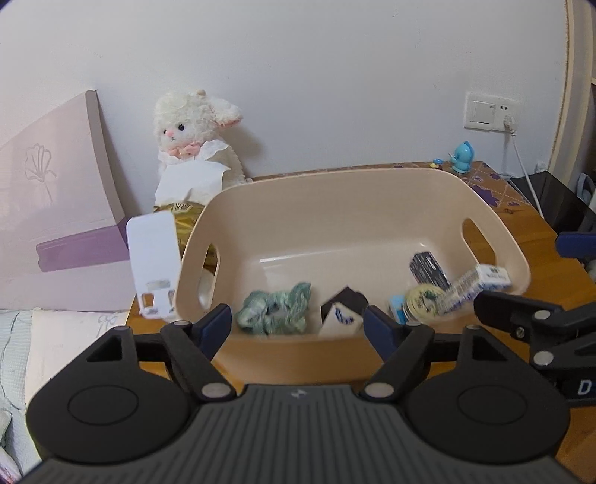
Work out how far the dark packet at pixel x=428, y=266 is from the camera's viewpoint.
~12.3 inches
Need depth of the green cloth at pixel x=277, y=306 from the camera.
~11.7 inches
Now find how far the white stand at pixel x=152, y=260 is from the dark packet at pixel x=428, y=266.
~12.8 inches
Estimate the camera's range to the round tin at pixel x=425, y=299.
~10.1 inches
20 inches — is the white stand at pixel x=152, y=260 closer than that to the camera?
Yes
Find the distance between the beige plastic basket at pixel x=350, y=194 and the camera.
~12.9 inches
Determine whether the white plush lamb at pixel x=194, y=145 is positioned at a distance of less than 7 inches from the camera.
No
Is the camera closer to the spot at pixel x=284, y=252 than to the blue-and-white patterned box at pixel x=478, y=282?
No
